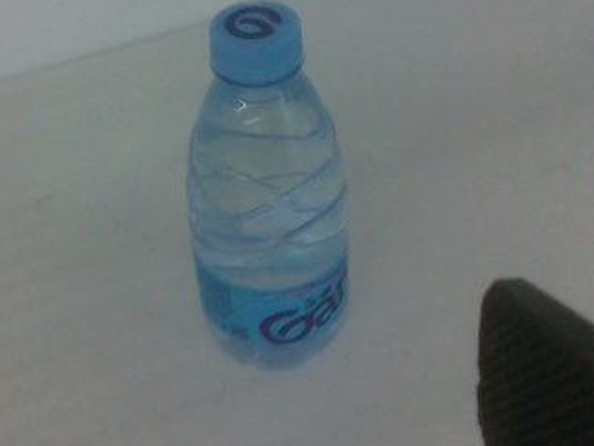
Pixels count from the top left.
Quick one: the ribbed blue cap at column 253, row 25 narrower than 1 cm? no
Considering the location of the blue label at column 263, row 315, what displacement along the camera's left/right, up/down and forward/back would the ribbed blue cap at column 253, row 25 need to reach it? right: 0.7 cm / down: 11.1 cm / forward: 5.4 cm
